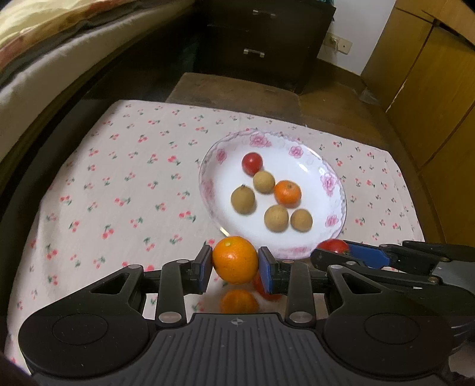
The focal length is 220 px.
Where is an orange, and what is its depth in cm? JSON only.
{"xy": [234, 256], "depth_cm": 14.1}
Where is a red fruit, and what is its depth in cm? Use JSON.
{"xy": [251, 162], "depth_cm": 27.6}
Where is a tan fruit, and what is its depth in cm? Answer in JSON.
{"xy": [276, 216], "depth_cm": 23.8}
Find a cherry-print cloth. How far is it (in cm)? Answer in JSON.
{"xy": [122, 201], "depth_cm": 24.1}
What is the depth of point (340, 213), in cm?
25.4
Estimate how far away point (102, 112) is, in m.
0.325
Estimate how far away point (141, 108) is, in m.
0.345
